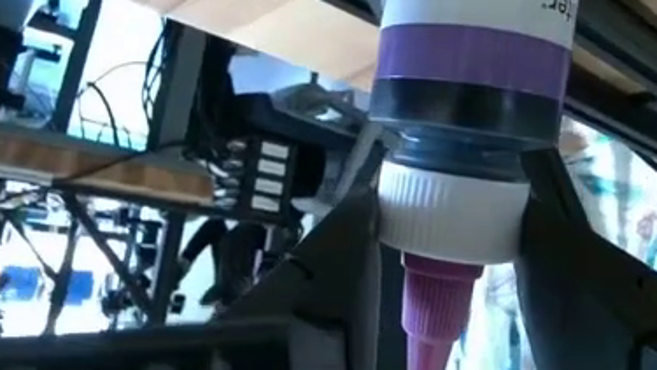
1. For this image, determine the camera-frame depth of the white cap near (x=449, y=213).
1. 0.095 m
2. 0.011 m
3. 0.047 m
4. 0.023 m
1.
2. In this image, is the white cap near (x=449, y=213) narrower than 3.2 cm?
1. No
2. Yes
2.
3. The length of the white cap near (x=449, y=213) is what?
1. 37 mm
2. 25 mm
2.
